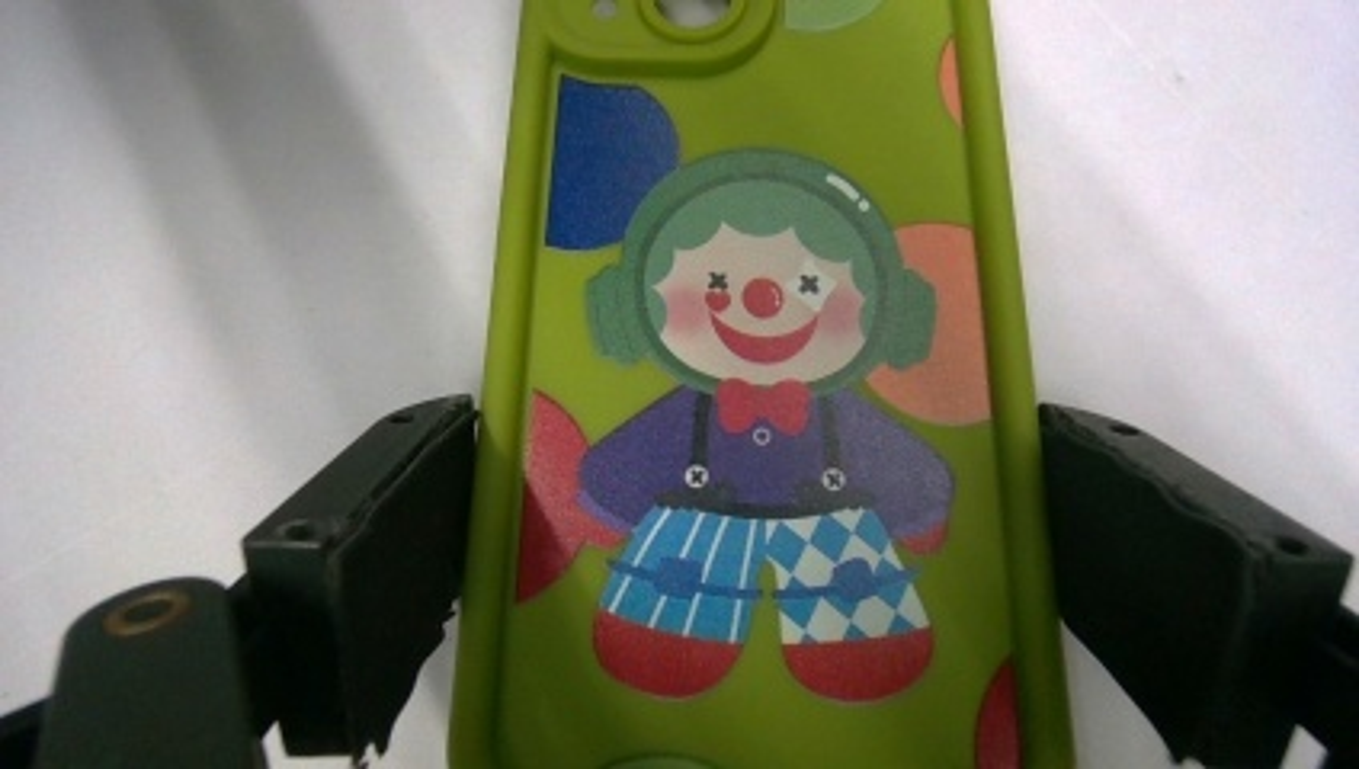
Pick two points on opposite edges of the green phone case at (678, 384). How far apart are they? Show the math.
Real size ≈ 6.6 cm
Edges: (485, 384), (1030, 384)
Size in pixels = 1030 - 485 = 545 px
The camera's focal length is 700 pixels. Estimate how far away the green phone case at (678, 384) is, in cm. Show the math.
Distance = focal length * real size / size in pixels = 700 * 6.6 / 545 = 8.5 cm
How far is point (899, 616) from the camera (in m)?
0.078
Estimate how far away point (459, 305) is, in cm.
10.8
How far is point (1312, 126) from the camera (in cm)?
11.8
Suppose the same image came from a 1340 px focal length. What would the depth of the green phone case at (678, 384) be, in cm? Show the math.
Distance = focal length * real size / size in pixels = 1340 * 6.6 / 545 = 16.2 cm
